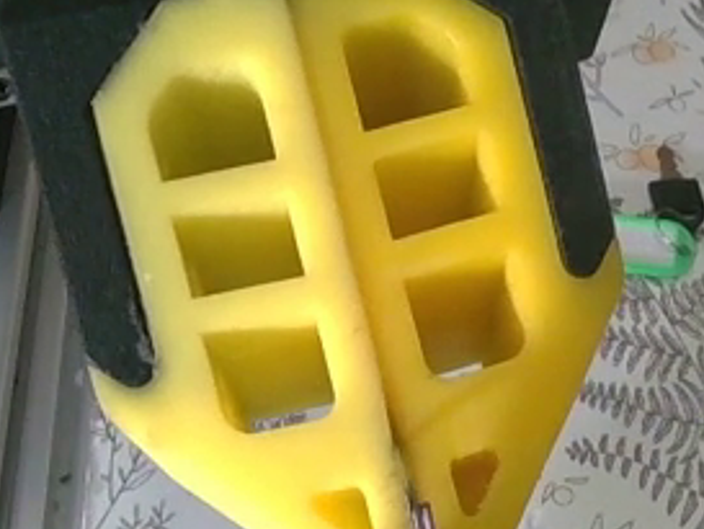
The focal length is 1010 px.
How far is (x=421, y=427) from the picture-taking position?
93 mm

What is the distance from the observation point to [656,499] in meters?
0.287

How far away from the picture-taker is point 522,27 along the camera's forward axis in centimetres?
9.5

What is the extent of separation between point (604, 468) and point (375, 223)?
0.222 meters

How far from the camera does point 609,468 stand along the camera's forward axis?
0.293 m

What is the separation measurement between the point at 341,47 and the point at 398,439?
0.120 ft

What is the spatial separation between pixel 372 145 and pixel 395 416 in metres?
0.025

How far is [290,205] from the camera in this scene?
0.092 metres

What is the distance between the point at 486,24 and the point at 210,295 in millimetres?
37

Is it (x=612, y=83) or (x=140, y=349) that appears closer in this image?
(x=140, y=349)

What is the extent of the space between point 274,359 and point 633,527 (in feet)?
0.707

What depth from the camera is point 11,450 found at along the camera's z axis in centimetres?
30.6

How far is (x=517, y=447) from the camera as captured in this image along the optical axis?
0.095 m

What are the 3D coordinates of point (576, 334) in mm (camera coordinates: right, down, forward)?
(22, 7, 96)

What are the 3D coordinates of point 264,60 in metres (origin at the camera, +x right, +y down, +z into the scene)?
(-0.008, -0.019, 0.093)

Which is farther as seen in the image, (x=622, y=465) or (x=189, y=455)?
(x=622, y=465)

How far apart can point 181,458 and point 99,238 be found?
0.070 feet

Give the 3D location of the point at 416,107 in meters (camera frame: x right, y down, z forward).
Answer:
(0.007, -0.016, 0.104)

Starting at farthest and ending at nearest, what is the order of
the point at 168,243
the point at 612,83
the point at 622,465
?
the point at 612,83
the point at 622,465
the point at 168,243

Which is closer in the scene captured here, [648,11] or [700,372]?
[700,372]

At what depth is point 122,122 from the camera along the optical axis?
3.65 inches

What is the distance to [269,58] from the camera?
0.093 m

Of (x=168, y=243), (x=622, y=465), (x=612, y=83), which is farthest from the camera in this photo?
(x=612, y=83)
